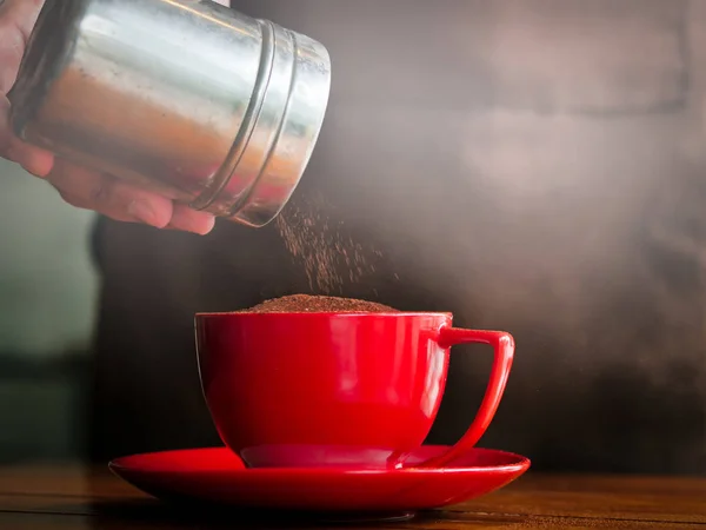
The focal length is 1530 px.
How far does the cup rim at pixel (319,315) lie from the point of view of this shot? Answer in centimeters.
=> 53.6 centimeters
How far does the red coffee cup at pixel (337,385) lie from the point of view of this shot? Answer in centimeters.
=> 53.5 centimeters
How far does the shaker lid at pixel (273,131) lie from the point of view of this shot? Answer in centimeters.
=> 61.2 centimeters
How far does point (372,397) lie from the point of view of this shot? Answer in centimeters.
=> 53.8 centimeters
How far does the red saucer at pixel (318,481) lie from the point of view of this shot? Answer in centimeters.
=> 48.5 centimeters
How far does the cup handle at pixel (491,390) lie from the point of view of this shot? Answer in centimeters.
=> 53.7 centimeters
